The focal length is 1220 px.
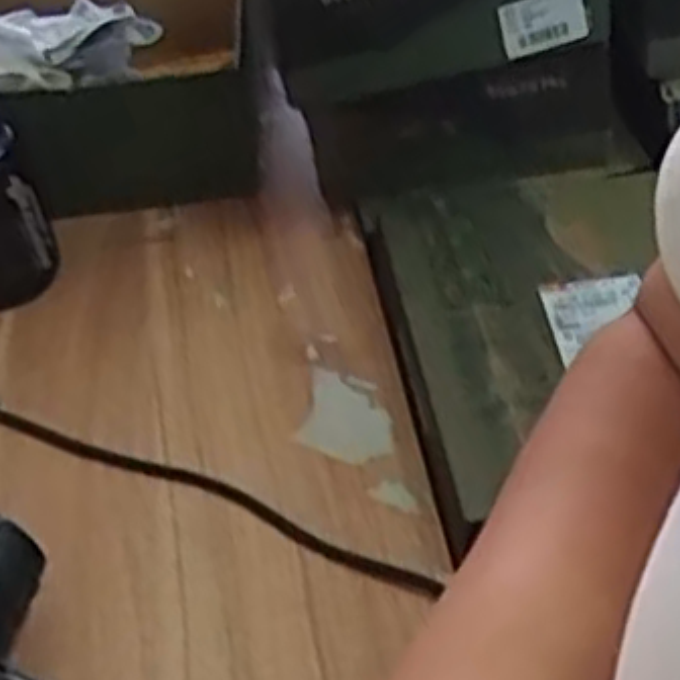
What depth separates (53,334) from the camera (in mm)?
974

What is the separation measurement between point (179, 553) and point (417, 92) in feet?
1.246

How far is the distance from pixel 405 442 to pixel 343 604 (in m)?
0.133

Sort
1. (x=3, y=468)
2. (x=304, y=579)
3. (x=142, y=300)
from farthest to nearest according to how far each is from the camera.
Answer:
(x=142, y=300) > (x=3, y=468) > (x=304, y=579)

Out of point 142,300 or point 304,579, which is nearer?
point 304,579

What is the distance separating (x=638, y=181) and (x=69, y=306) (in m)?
0.465

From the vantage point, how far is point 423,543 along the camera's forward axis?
0.796m

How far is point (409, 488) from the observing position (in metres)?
0.827

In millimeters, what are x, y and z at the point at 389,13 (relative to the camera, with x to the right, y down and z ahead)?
(35, -236, 868)

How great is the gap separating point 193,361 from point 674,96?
435 mm

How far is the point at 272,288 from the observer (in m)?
0.994

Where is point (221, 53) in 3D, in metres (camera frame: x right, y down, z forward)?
(-0.120, -0.289, 1.229)

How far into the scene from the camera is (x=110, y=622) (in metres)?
0.781

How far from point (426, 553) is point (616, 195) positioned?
0.341m

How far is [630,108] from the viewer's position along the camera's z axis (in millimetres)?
982

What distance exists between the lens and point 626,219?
0.918 meters

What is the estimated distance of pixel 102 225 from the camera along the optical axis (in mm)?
1066

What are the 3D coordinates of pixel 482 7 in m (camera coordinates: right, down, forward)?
(0.105, -0.247, 0.887)

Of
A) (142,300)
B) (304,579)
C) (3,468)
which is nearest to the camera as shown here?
(304,579)

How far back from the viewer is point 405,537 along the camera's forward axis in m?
0.800

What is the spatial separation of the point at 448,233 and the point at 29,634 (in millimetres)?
412

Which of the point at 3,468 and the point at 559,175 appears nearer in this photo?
the point at 3,468

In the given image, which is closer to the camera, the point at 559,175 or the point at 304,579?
the point at 304,579
